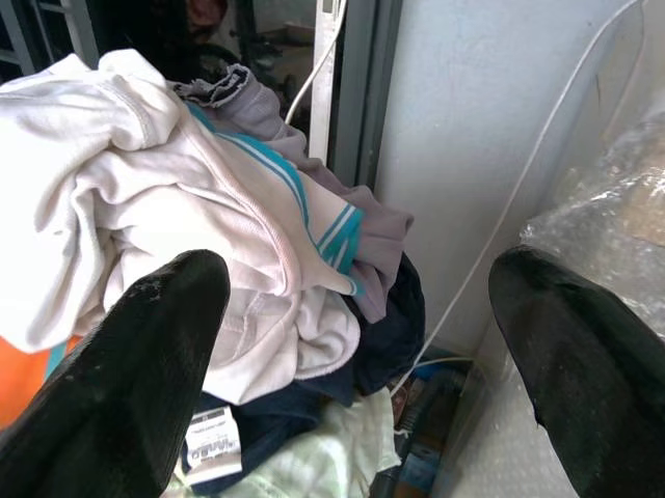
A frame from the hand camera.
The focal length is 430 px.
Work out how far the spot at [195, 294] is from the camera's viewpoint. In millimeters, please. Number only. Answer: 84
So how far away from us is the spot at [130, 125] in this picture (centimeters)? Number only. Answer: 19.4
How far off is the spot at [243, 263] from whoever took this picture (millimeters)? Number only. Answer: 193
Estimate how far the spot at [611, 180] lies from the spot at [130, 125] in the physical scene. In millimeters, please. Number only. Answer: 247
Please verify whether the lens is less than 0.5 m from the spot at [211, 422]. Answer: yes
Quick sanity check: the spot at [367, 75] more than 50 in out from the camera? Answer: no
